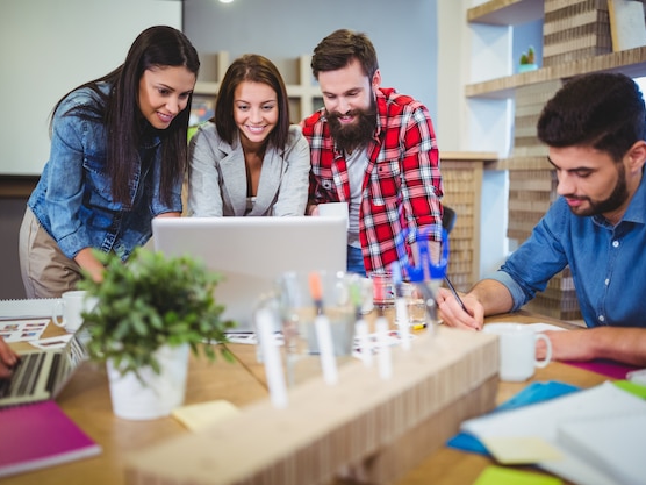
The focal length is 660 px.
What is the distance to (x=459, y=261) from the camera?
3944mm

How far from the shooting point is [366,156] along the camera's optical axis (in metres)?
2.43

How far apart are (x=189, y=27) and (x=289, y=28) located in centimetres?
60

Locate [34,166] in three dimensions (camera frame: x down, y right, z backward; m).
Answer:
(-0.40, -1.54, -3.54)

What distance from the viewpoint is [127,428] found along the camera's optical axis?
924mm

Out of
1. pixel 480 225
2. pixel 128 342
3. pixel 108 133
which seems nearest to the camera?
pixel 128 342

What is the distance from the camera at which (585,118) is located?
1374mm

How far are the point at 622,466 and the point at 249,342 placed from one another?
82 cm

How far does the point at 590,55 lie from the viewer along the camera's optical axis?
123 inches

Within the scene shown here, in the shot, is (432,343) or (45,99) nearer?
(432,343)

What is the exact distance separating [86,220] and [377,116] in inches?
42.0

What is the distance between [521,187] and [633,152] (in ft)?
7.50

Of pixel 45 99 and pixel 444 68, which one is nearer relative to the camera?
pixel 45 99

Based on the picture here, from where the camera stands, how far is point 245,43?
3.87 m

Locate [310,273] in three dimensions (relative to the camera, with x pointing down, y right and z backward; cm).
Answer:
(5, -2, -105)

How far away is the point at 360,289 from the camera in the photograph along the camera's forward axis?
1135 millimetres

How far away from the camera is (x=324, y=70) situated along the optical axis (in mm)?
2231

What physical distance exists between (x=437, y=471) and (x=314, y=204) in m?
1.72

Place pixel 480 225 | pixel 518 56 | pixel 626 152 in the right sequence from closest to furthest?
pixel 626 152
pixel 480 225
pixel 518 56

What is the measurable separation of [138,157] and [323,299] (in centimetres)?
117

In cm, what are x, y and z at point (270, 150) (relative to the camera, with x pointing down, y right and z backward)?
(-30, -17, -215)

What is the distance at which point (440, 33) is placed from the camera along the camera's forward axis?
4.18m

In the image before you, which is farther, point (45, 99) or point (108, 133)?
point (45, 99)
